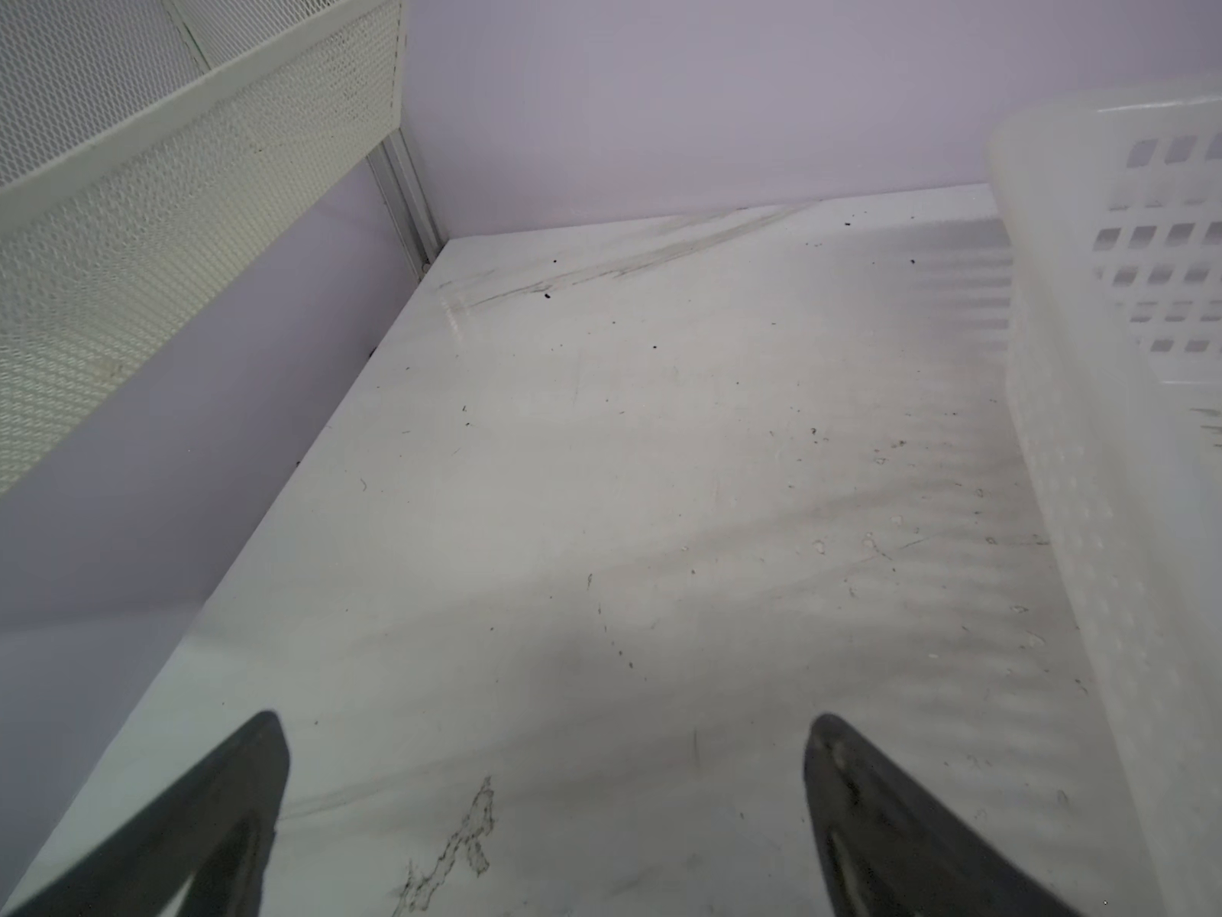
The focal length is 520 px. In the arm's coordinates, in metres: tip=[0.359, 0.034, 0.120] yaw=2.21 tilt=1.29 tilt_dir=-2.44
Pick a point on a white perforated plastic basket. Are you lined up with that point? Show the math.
White perforated plastic basket: pixel (1147, 183)
Spot straight below the gripper: (624, 870)
Error right in the picture ≈ 0.224 m
Error up in the picture ≈ 0.162 m
Picture right, in the arm's axes = (cos(yaw), sin(yaw)) = (cos(2.21), sin(2.21)) = (-0.597, 0.803)
Picture up, in the arm's axes = (-sin(yaw), cos(yaw)) = (-0.803, -0.597)
Move = error right · picture right + error up · picture up = 0.224 · (-0.597, 0.803) + 0.162 · (-0.803, -0.597) = (-0.264, 0.083) m
New position = tip + move = (0.359, 0.034) + (-0.264, 0.083) = (0.095, 0.117) m
Length of the move = √((-0.264)² + 0.083²) = 0.277 m
Lined up (within 0.02 m)? 0.277 ≥ 0.02, so no
